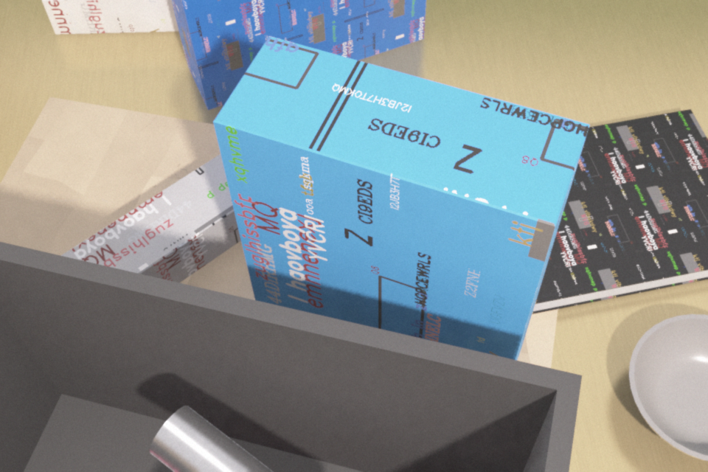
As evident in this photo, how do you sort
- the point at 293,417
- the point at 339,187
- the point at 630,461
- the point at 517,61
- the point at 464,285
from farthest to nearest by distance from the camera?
the point at 517,61, the point at 630,461, the point at 293,417, the point at 464,285, the point at 339,187

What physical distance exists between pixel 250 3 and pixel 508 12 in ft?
0.780

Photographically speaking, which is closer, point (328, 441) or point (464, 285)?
point (464, 285)

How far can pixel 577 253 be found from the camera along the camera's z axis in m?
0.583

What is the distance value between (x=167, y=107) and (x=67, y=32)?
0.414ft

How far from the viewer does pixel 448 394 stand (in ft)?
1.294

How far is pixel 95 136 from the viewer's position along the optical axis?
2.195ft

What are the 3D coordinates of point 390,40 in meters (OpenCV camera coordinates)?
(0.030, -0.158, 0.706)

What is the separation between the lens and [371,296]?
468 millimetres

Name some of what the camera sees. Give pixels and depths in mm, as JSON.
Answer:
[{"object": "box", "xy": [394, 196], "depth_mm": 385}]

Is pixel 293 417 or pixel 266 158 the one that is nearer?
pixel 266 158

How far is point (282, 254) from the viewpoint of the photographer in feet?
1.538

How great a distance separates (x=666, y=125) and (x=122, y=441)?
1.443 feet

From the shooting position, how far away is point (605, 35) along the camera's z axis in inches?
28.32

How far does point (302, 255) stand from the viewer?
461 millimetres

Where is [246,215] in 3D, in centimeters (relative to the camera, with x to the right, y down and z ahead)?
(-5.5, -1.0, 45.0)

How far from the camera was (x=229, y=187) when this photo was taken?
434 mm

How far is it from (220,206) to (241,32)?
0.138 meters
